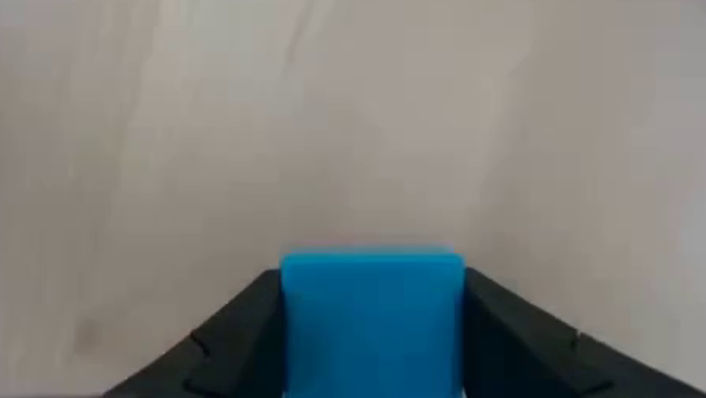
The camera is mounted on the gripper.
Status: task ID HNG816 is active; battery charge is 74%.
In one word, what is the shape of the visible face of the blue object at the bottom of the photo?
Rectangular
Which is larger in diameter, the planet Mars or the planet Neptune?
The planet Neptune
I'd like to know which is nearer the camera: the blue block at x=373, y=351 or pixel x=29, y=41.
The blue block at x=373, y=351
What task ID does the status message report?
The reported task ID is HNG816.
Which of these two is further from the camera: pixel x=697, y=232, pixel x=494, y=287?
Pixel x=697, y=232
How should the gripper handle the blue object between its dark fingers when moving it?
It should hold the object with a steady, moderate grip and move it smoothly.
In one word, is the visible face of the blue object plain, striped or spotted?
Plain
